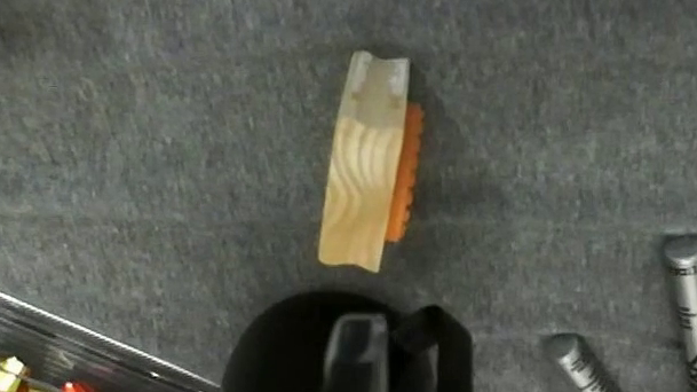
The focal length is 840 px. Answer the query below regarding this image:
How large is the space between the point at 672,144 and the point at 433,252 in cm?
9.5

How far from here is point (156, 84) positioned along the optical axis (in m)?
0.297

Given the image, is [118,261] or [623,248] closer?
[623,248]

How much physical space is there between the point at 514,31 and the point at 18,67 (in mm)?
165

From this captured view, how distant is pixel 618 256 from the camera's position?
0.996 feet

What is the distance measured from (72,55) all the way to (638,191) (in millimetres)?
197

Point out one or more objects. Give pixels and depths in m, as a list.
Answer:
- small wooden block (365,165): 0.248 m

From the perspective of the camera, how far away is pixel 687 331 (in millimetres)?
302

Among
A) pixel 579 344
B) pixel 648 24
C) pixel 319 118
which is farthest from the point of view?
pixel 579 344

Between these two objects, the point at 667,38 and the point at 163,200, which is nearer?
the point at 667,38

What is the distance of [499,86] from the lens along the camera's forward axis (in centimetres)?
27.8

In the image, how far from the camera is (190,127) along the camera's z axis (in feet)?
0.995

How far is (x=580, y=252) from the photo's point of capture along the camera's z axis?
0.306 metres

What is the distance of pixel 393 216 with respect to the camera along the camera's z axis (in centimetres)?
25.8

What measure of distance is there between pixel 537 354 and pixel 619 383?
38 millimetres

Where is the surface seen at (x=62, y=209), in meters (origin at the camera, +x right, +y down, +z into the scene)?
(-0.105, 0.006, 0.329)

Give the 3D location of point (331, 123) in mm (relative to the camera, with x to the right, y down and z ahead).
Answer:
(-5, -25, 293)

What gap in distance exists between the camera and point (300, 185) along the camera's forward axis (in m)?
0.308
